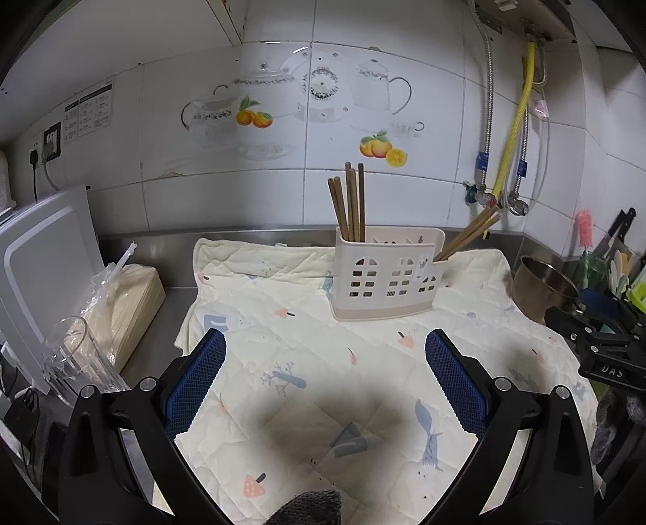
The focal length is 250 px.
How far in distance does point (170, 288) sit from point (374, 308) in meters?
0.414

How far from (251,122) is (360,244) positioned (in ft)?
0.932

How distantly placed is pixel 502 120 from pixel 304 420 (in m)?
0.712

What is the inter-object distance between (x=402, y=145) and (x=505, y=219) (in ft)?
1.265

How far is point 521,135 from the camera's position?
0.417 metres

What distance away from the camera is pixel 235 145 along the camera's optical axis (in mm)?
387

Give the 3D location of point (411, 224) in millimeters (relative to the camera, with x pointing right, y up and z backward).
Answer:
(187, 79, -516)

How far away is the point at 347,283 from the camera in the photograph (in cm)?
37.5

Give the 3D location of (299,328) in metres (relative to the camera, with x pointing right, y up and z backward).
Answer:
(-0.041, -0.106, -0.382)

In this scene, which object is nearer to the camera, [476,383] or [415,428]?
[476,383]

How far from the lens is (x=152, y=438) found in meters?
0.041

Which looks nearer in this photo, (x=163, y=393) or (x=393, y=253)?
(x=163, y=393)

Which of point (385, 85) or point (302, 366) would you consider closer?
point (302, 366)

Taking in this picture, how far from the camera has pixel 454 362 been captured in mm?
82

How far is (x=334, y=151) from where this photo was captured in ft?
1.385

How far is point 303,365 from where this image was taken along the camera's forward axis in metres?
0.317

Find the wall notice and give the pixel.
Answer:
[88, 111]

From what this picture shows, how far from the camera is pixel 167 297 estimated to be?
16.89 inches
